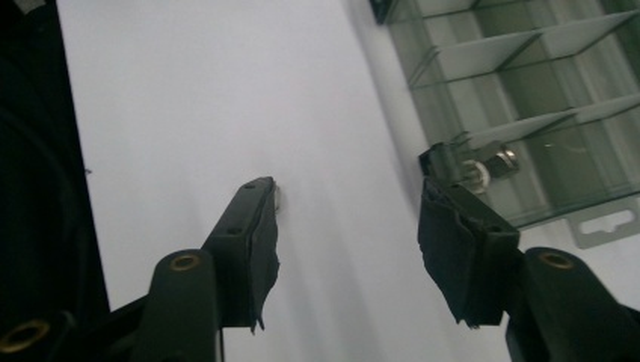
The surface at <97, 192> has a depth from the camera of 7.0 inches.
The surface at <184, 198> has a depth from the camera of 7.2 inches.
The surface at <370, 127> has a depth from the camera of 7.9 inches.
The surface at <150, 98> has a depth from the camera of 7.5 inches.
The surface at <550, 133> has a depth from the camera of 7.3 inches.
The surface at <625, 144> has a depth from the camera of 8.5 inches.
